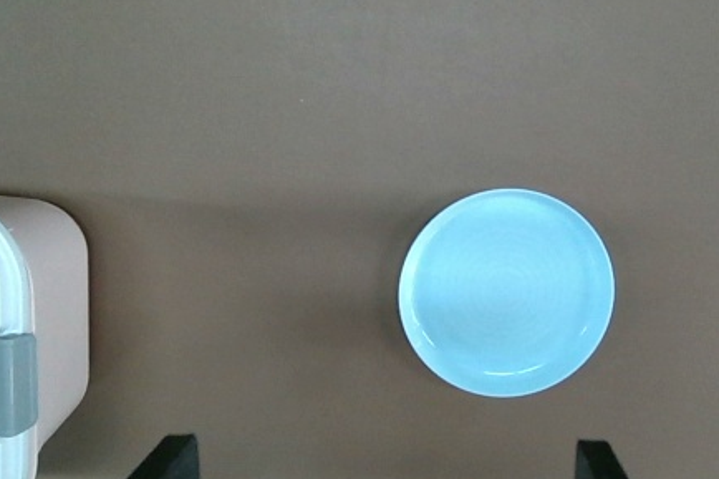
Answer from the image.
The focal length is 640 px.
<question>What's the along-axis gap between the gripper tips and the blue plate at (506, 292), in cm? Reply in plain English.</question>
<answer>39.4 cm more.</answer>
<question>From the jaws, how far left or right is the blue plate at (506, 292), in cm? Reply in plain English.</question>
<answer>About 7.7 cm to the right, I think.</answer>
